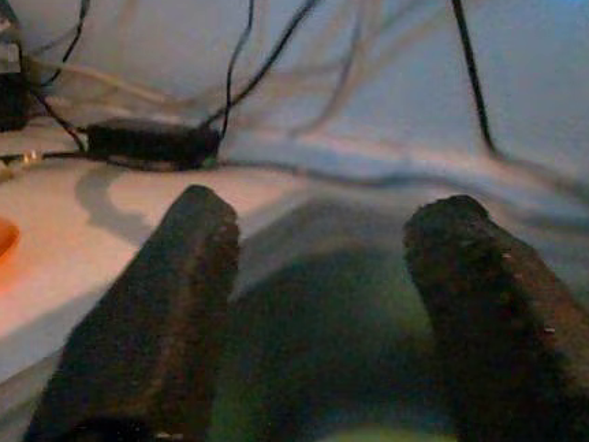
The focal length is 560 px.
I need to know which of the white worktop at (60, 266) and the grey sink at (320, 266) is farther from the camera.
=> Of the two, the white worktop at (60, 266) and the grey sink at (320, 266), the farther is the grey sink.
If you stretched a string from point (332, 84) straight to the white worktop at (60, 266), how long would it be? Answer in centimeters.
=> The direct distance between point (332, 84) and the white worktop at (60, 266) works out to 28.1 centimeters.
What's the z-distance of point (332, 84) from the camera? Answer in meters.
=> The camera sees point (332, 84) at a depth of 0.492 meters.
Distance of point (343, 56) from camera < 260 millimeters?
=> no
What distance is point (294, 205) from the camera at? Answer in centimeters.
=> From where the picture was taken, point (294, 205) is about 45.6 centimeters away.
